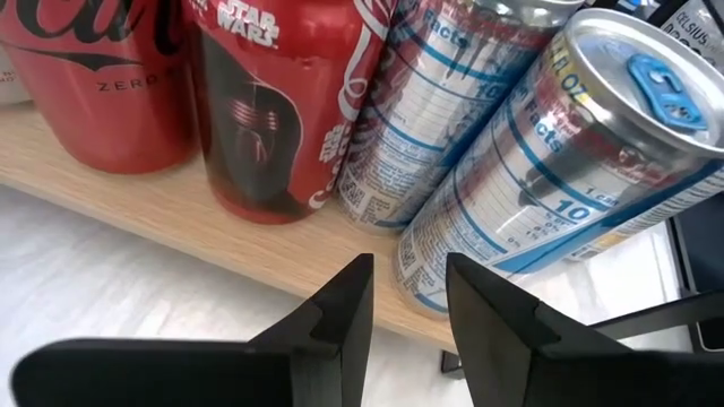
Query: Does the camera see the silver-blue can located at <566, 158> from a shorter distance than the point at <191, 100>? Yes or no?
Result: Yes.
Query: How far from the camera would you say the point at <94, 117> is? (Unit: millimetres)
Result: 143 mm.
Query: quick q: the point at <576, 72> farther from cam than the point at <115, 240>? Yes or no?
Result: No.
